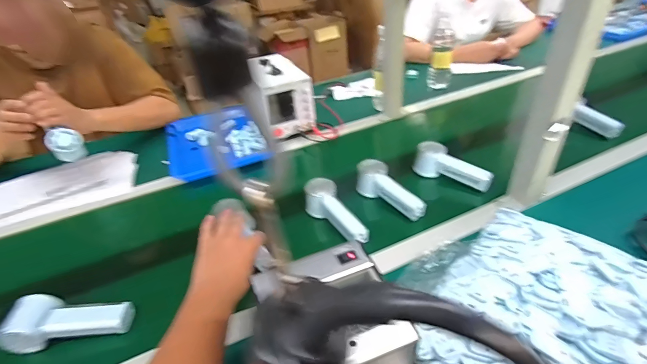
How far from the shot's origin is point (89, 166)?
0.860 metres

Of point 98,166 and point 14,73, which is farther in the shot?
point 14,73

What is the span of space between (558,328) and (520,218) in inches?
6.95

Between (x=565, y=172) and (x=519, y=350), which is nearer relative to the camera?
(x=519, y=350)

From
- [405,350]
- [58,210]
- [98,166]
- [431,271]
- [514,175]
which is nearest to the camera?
[405,350]

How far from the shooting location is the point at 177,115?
1.041 m

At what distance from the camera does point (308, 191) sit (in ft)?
2.046

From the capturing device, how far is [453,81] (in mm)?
1226

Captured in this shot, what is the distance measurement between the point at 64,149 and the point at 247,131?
420mm

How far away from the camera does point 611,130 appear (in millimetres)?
758

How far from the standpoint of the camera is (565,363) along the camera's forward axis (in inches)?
14.73

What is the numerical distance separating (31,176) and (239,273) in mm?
744

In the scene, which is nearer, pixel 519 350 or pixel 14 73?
pixel 519 350

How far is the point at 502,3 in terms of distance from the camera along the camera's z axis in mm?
1473

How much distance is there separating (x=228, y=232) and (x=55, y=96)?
0.638 meters

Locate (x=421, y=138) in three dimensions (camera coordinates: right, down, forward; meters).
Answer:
(0.326, -0.144, 1.110)

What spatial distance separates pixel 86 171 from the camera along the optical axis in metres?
0.849

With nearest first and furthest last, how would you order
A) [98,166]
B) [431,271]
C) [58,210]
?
1. [431,271]
2. [58,210]
3. [98,166]

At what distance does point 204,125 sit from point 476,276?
847mm

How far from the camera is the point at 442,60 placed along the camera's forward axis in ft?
3.512

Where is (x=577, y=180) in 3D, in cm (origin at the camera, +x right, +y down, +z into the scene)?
(78.7, -0.3, 104.0)

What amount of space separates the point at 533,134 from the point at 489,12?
1257 mm

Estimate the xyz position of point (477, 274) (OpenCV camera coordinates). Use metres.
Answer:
(0.215, 0.128, 0.467)
